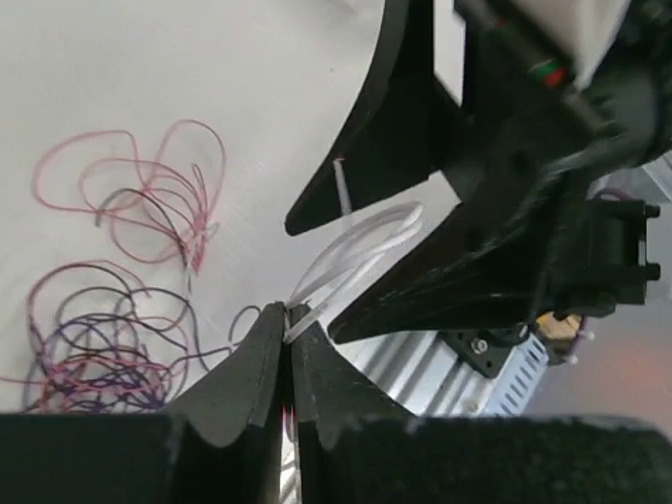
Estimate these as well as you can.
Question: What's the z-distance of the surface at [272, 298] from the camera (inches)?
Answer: around 17.3 in

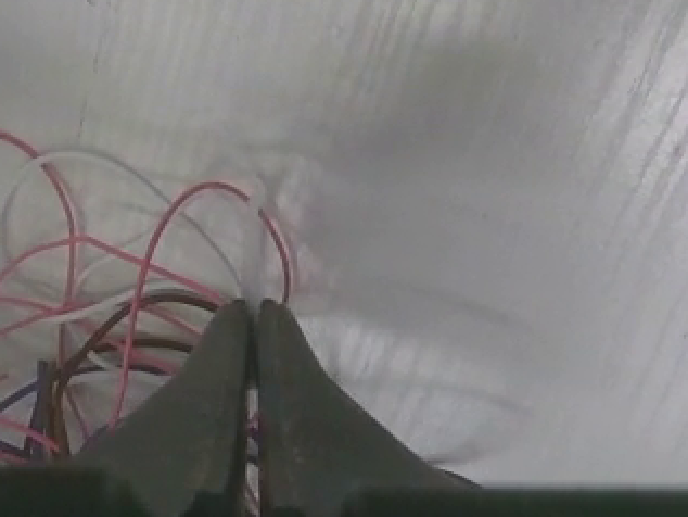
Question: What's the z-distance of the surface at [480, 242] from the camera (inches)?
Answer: around 6.8 in

